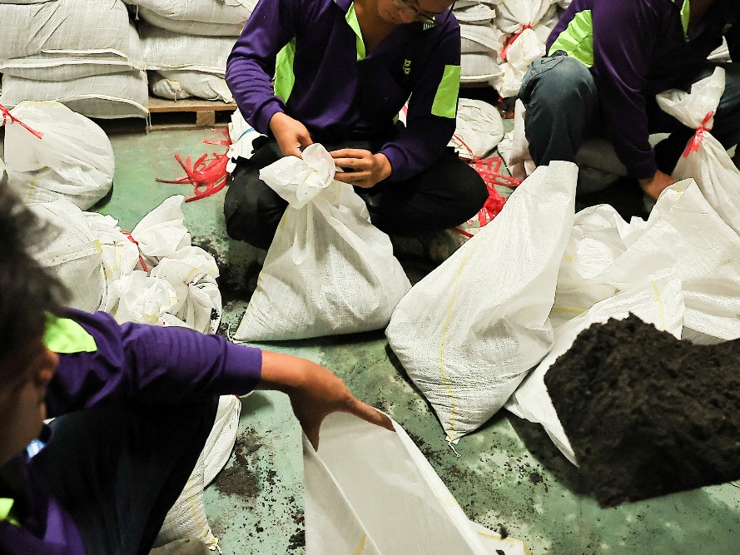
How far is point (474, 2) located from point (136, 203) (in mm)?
1395

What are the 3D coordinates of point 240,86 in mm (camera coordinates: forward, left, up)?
(1832, 330, 484)

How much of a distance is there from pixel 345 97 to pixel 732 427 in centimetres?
117

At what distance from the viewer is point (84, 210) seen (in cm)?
215

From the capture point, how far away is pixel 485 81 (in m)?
2.75

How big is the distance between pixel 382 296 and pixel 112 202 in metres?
0.96

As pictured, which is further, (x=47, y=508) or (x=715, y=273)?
(x=715, y=273)

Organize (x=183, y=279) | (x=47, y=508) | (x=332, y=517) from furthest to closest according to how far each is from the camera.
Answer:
(x=183, y=279)
(x=332, y=517)
(x=47, y=508)

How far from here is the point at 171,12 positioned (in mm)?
2344

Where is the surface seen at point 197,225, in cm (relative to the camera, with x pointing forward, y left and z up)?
(216, 52, 15)

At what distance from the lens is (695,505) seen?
1.64 m

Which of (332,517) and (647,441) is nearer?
(332,517)

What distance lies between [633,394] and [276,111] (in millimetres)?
1049

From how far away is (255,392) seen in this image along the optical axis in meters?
1.72

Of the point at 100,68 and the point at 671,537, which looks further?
the point at 100,68

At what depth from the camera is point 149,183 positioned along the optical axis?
2.29 meters

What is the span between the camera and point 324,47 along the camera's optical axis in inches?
73.9

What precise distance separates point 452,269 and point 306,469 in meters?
0.72

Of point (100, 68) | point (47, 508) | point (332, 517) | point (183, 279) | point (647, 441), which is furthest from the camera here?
point (100, 68)

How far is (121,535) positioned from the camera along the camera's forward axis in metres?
1.02

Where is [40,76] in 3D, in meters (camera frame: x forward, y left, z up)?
(2.30, 1.06, 0.65)

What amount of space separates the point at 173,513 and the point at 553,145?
1454 mm

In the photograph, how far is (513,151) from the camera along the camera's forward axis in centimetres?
250
